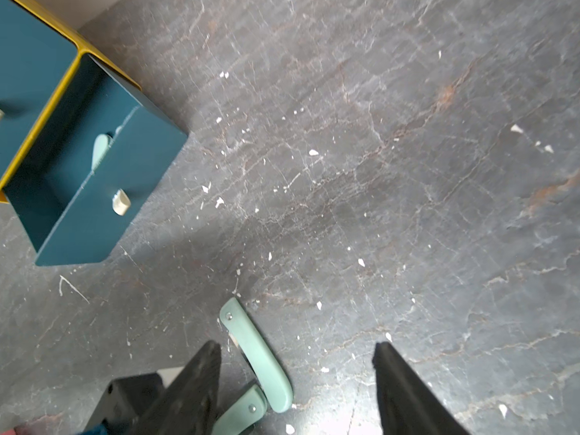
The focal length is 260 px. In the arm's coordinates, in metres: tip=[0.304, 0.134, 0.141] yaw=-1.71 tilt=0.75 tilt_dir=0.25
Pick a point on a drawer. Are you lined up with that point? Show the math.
Drawer: at (59, 196)
Spot straight below the gripper: (353, 305)
Error right in the image ≈ -0.385 m
Error up in the image ≈ 0.112 m
Image right, in the arm's axes = (cos(yaw), sin(yaw)) = (cos(-1.71), sin(-1.71)) = (-0.139, -0.990)
Image up, in the arm's axes = (-sin(yaw), cos(yaw)) = (0.990, -0.139)
Move = error right · image right + error up · image up = -0.385 · (-0.139, -0.990) + 0.112 · (0.990, -0.139) = (0.164, 0.366) m
Target = tip + move = (0.304, 0.134) + (0.164, 0.366) = (0.468, 0.500) m
Length of the move = √(0.164² + 0.366²) = 0.401 m
Lined up (within 0.02 m)? 0.401 ≥ 0.02, so no
